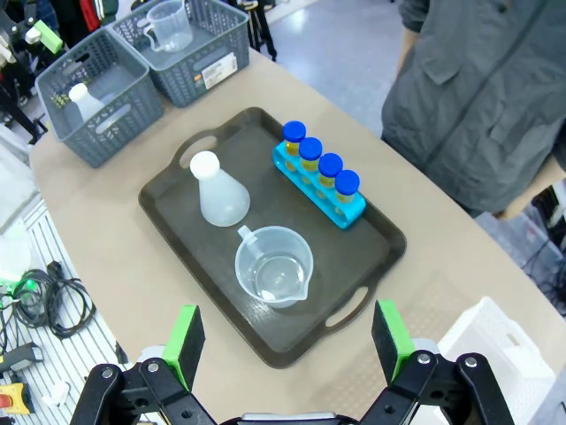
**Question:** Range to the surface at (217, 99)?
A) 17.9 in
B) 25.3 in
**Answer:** B) 25.3 in

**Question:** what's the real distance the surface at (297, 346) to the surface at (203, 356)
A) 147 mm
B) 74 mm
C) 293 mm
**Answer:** A) 147 mm

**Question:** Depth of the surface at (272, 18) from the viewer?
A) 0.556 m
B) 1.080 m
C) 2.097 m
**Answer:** C) 2.097 m

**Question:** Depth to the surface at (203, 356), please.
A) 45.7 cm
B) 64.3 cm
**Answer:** A) 45.7 cm

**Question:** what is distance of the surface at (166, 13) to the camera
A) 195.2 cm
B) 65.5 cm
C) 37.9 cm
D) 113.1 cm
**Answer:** B) 65.5 cm

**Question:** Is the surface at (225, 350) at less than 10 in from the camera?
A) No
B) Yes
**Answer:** A) No

